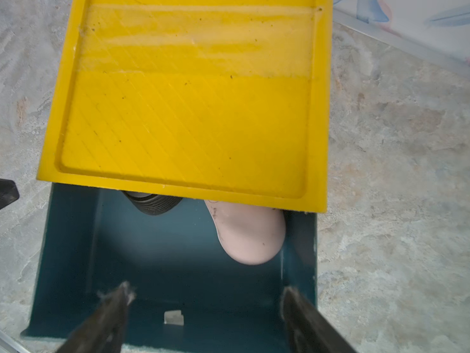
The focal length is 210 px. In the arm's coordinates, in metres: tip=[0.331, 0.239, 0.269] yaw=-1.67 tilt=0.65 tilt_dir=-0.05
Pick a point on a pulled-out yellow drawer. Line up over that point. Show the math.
Pulled-out yellow drawer: pixel (190, 106)
Spot straight below the gripper: (218, 243)
Gap right in the image ≈ -0.017 m
Gap up in the image ≈ 0.104 m
Image right, in the arm's axes = (cos(yaw), sin(yaw)) = (cos(-1.67), sin(-1.67)) = (-0.099, -0.995)
Image up, in the arm's axes = (-sin(yaw), cos(yaw)) = (0.995, -0.099)
Move = gap right · image right + gap up · image up = -0.017 · (-0.099, -0.995) + 0.104 · (0.995, -0.099) = (0.105, 0.007) m
New position = tip + move = (0.331, 0.239) + (0.105, 0.007) = (0.436, 0.246) m
Distance to move = √(0.105² + 0.007²) = 0.105 m
Lined up before the move (within 0.02 m)? 0.105 ≥ 0.02, so no
